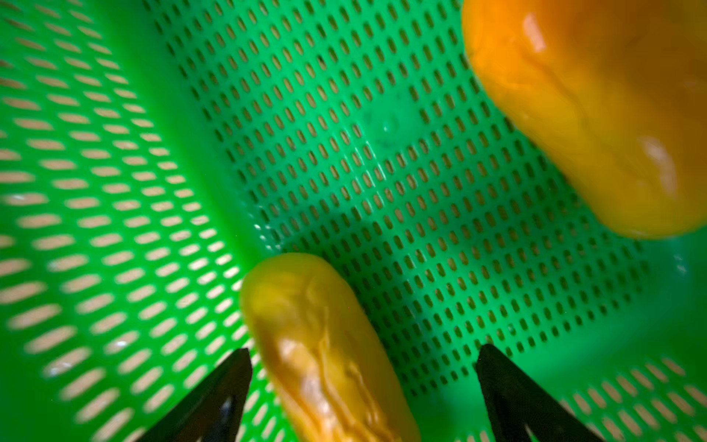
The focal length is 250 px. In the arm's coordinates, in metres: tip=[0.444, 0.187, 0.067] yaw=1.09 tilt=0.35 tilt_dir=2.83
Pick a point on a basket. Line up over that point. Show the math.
Basket: at (214, 134)
Going straight down, the gripper lands at: (364, 299)
Error right in the image ≈ -0.086 m
Error up in the image ≈ 0.088 m
Image right, in the arm's axes = (cos(yaw), sin(yaw)) = (cos(1.09), sin(1.09)) = (0.462, 0.887)
Image up, in the arm's axes = (-sin(yaw), cos(yaw)) = (-0.887, 0.462)
Move = error right × image right + error up × image up = -0.086 × (0.462, 0.887) + 0.088 × (-0.887, 0.462) = (-0.118, -0.036) m
Goal = tip + move = (0.444, 0.187) + (-0.118, -0.036) = (0.326, 0.151) m
Length of the move = √((-0.118)² + (-0.036)²) = 0.123 m
Lined up before moving (within 0.02 m)? 0.123 ≥ 0.02, so no
